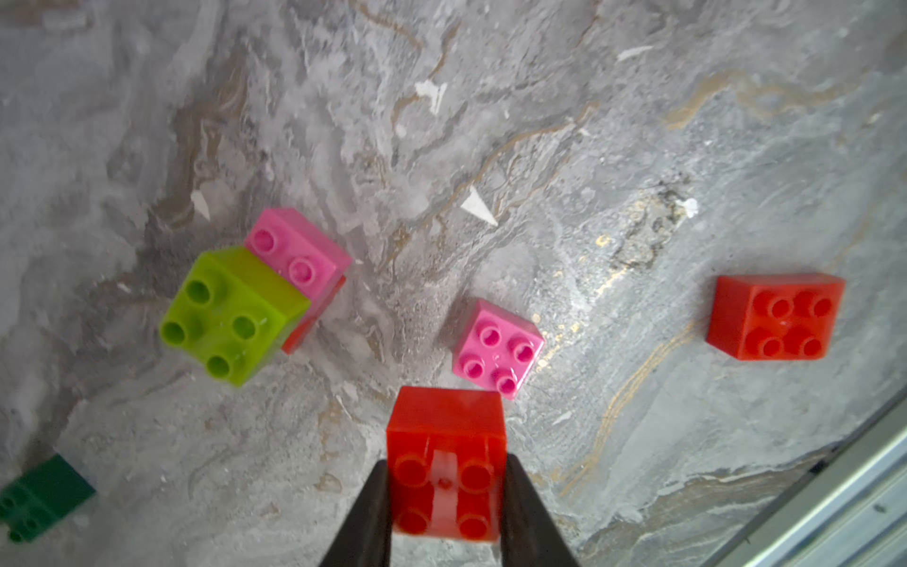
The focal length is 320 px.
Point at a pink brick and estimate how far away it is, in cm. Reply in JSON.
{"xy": [496, 353], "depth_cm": 14.0}
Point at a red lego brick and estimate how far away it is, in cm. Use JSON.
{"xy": [445, 428], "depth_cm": 8.0}
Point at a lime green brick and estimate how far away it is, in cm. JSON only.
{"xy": [234, 312], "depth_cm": 10.0}
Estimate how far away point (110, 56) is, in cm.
13.6
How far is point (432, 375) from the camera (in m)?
0.164
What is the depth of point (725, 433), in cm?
16.5
